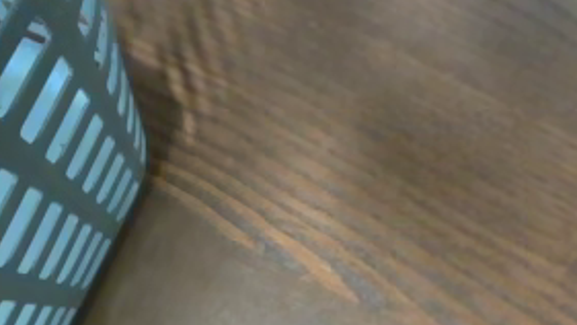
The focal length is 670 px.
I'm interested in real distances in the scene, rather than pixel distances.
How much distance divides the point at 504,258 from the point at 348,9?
0.562ft

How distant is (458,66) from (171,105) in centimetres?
16.9

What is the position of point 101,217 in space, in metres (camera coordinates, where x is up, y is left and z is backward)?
(-0.025, 0.085, -0.301)

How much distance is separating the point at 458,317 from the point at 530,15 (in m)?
0.18

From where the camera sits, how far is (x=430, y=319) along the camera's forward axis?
354 millimetres

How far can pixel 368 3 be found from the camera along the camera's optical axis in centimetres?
41.0

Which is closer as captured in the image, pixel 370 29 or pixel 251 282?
pixel 251 282

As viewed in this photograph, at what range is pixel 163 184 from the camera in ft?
1.25

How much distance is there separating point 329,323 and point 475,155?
0.12 meters

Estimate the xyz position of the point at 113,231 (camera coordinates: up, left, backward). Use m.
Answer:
(-0.035, 0.088, -0.334)

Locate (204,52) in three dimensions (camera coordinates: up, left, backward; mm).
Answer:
(65, 51, -404)

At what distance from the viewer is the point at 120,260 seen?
37.0 cm

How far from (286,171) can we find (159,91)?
0.297 feet

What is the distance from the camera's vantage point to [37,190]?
0.22m

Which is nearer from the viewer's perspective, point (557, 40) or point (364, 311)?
point (364, 311)

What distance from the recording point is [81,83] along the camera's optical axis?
218 mm

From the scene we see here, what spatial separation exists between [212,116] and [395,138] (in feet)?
0.35

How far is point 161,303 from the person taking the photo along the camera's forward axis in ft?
1.19

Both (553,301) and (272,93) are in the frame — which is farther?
(272,93)

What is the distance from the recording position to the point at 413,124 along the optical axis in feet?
1.27

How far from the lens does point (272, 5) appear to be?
412mm
